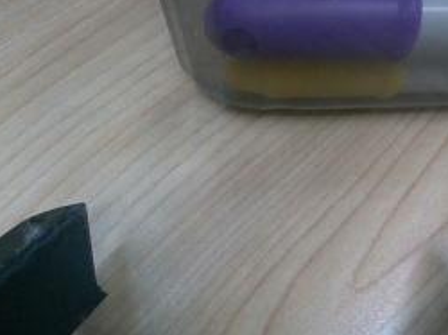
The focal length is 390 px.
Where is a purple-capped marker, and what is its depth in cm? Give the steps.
Location: (321, 25)
Opposite edges: (206, 26), (418, 26)
Span in pixels = 418 - 206 = 212 px
Actual span ≈ 4.8 cm
Distance = focal length * actual span / span in pixels = 390 * 4.8 / 212 = 8.8 cm
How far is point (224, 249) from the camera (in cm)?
10.2
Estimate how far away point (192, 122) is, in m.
0.118
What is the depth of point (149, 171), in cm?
11.1
